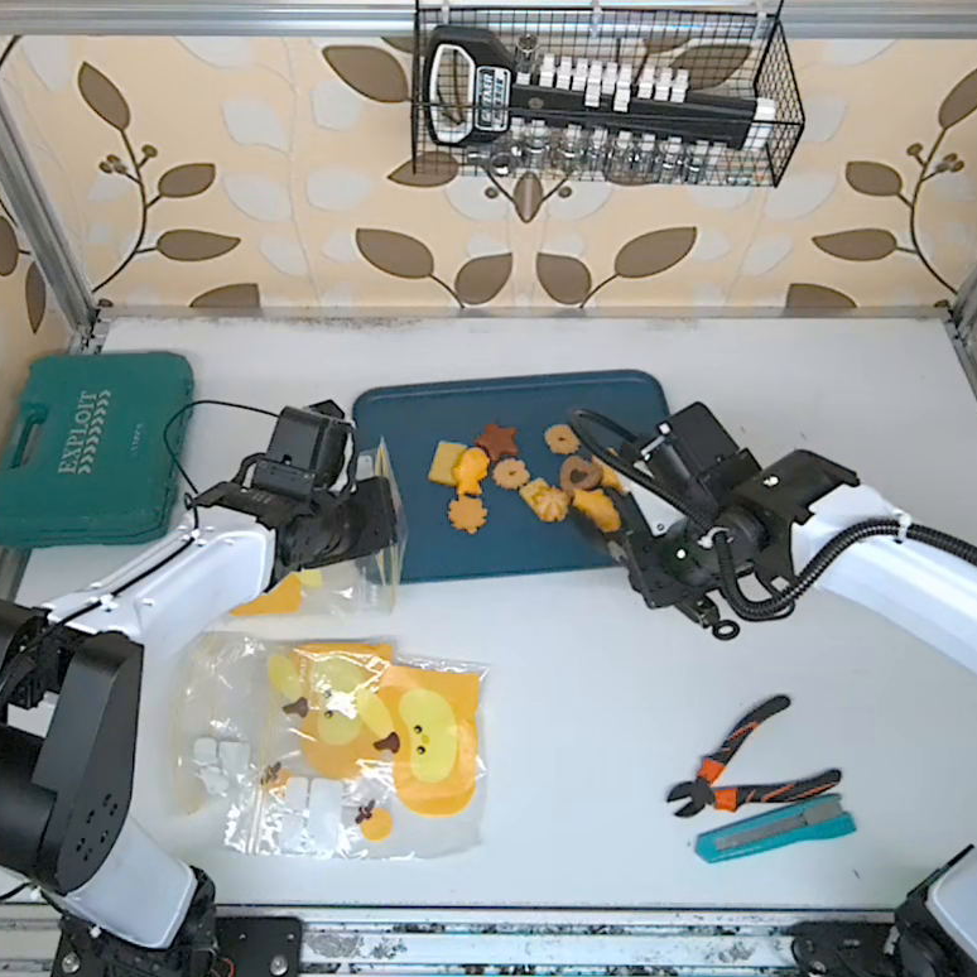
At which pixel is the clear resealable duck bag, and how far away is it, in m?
(360, 588), 0.912 m
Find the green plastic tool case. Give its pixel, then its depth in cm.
(97, 442), 103.6 cm
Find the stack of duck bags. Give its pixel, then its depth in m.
(323, 749), 0.854 m
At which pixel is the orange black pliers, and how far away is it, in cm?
(707, 790), 83.6 cm
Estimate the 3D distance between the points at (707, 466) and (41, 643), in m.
0.45
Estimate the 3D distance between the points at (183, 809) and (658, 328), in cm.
78.9
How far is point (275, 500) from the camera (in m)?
0.69
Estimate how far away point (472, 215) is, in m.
1.15
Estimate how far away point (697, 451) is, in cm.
69.1
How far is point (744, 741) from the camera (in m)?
0.87
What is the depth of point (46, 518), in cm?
97.8
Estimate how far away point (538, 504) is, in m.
1.02
